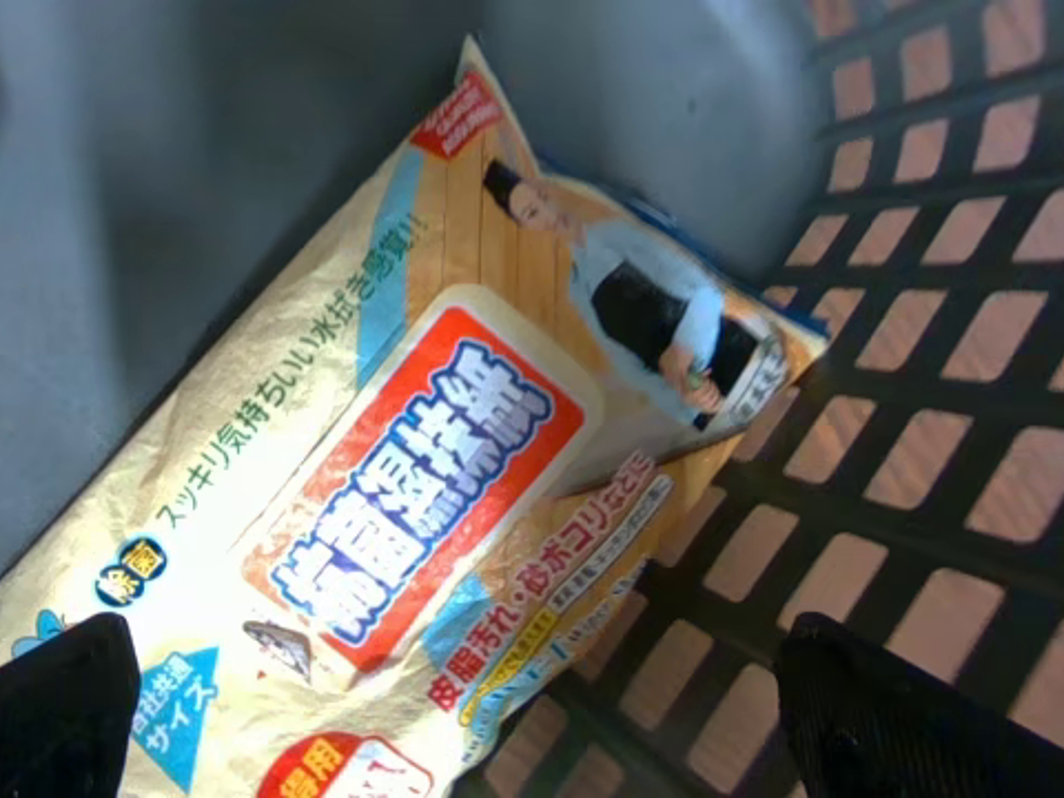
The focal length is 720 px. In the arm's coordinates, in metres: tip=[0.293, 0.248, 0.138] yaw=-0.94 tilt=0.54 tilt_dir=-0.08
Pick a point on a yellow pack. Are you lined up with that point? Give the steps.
Yellow pack: at (364, 530)
Going straight down, the gripper lands at: (325, 524)
Gap right in the picture ≈ 0.009 m
Gap up in the picture ≈ -0.001 m
Picture right, in the arm's axes = (cos(yaw), sin(yaw)) = (cos(-0.94), sin(-0.94)) = (0.590, -0.808)
Picture up, in the arm's axes = (-sin(yaw), cos(yaw)) = (0.808, 0.590)
Move = gap right * picture right + gap up * picture up = 0.009 * (0.590, -0.808) + (-0.001) * (0.808, 0.590) = (0.005, -0.008) m
Goal = tip + move = (0.293, 0.248) + (0.005, -0.008) = (0.298, 0.240) m
Length of the move = sqrt(0.005^2 + (-0.008)^2) = 0.009 m
Lined up (within 0.02 m)? 0.009 < 0.02, so yes
